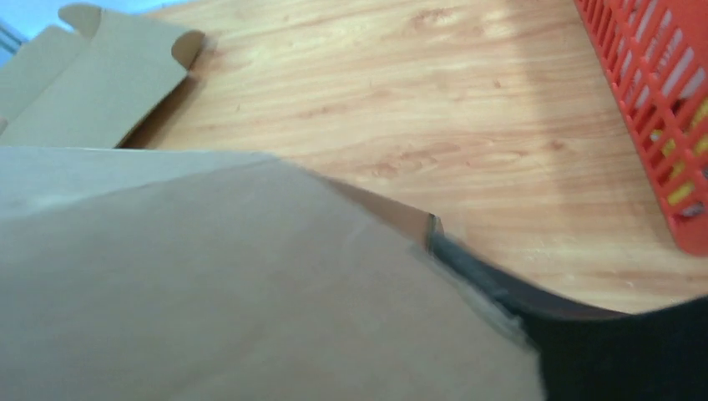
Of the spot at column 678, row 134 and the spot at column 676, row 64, the spot at column 676, row 64 is higher.
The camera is 0.292 metres above the table.
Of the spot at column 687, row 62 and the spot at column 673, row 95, the spot at column 687, row 62 is higher.
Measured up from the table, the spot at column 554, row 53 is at 0.000 metres.
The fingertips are 0.157 metres off the table.
